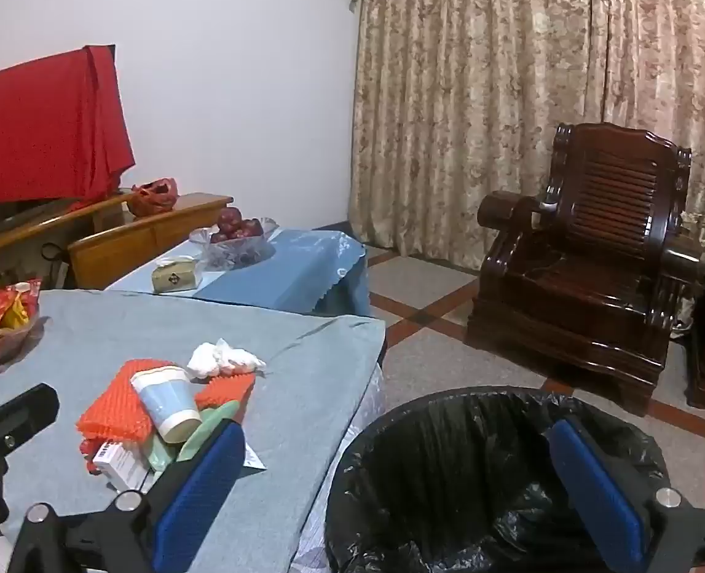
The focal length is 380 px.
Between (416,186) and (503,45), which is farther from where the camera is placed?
(416,186)

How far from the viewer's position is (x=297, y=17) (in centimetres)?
205.2

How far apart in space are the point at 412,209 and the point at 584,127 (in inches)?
50.68

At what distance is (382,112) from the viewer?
247.4 cm

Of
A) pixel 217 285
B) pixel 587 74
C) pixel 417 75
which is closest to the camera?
pixel 217 285

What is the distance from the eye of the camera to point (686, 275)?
810 mm

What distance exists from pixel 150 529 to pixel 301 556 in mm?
286

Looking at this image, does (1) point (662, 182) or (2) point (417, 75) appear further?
(2) point (417, 75)

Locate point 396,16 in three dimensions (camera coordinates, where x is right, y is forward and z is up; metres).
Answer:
(0.241, 2.143, 1.901)

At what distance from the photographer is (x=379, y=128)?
2525 millimetres

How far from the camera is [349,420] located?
42.8cm

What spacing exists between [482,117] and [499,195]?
3.202 feet

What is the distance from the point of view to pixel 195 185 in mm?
1973

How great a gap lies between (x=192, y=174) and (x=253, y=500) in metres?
1.987

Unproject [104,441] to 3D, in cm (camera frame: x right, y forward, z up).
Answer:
(-30.1, 34.8, -17.3)

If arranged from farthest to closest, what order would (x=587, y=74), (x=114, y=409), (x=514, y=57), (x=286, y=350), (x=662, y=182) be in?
1. (x=514, y=57)
2. (x=587, y=74)
3. (x=662, y=182)
4. (x=286, y=350)
5. (x=114, y=409)

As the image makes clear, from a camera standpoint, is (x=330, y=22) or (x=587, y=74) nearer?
(x=587, y=74)

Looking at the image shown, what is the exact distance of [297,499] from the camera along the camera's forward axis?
12.57 inches

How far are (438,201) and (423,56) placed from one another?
3.276 feet

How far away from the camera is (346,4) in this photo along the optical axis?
2.275 meters

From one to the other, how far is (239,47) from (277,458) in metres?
2.279

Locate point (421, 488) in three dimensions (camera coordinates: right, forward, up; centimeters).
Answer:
(8.0, 40.7, -24.5)

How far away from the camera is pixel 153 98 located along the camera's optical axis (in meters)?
1.618
